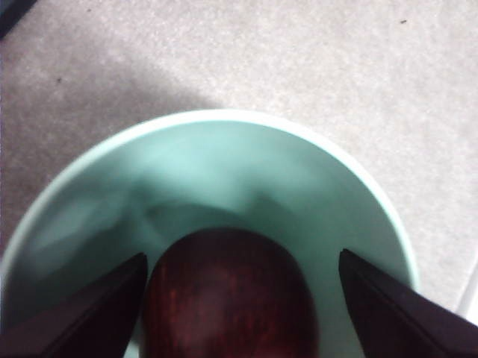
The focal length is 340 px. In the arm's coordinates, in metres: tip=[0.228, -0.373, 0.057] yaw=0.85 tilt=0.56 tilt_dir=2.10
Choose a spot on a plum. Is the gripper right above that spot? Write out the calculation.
Plum: pixel (232, 294)
Going straight down, the gripper lands at: (247, 260)
Offset right in the picture ≈ -0.010 m
Offset up in the picture ≈ -0.008 m
Picture right, in the arm's axes = (cos(yaw), sin(yaw)) = (cos(0.85), sin(0.85)) = (0.660, 0.751)
Picture up, in the arm's axes = (-sin(yaw), cos(yaw)) = (-0.751, 0.660)
Move = offset right × picture right + offset up × picture up = -0.010 × (0.660, 0.751) + (-0.008) × (-0.751, 0.660) = (-0.001, -0.013) m
New position = tip + move = (0.228, -0.373) + (-0.001, -0.013) = (0.227, -0.386) m
Length of the move = √((-0.001)² + (-0.013)²) = 0.013 m
Lined up (within 0.02 m)? 0.013 < 0.02, so yes
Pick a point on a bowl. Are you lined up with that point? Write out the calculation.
Bowl: pixel (225, 159)
Going straight down, the gripper lands at: (247, 260)
Offset right in the picture ≈ -0.008 m
Offset up in the picture ≈ 0.038 m
Picture right, in the arm's axes = (cos(yaw), sin(yaw)) = (cos(0.85), sin(0.85)) = (0.660, 0.751)
Picture up, in the arm's axes = (-sin(yaw), cos(yaw)) = (-0.751, 0.660)
Move = offset right × picture right + offset up × picture up = -0.008 × (0.660, 0.751) + 0.038 × (-0.751, 0.660) = (-0.034, 0.019) m
New position = tip + move = (0.228, -0.373) + (-0.034, 0.019) = (0.194, -0.354) m
Length of the move = √((-0.034)² + 0.019²) = 0.039 m
Lined up (within 0.02 m)? 0.039 ≥ 0.02, so no
